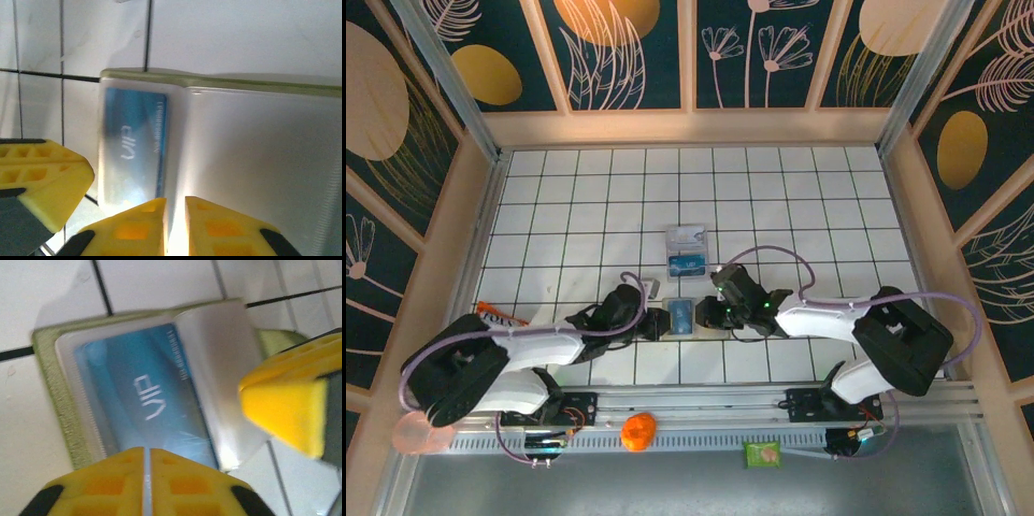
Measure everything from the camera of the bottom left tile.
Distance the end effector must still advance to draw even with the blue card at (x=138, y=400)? 1.1 inches
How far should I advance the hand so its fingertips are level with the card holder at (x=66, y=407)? 0.7 inches
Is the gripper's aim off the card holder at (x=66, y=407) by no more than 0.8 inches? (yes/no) no
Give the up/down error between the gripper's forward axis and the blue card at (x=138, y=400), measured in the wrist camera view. 0.4 inches up
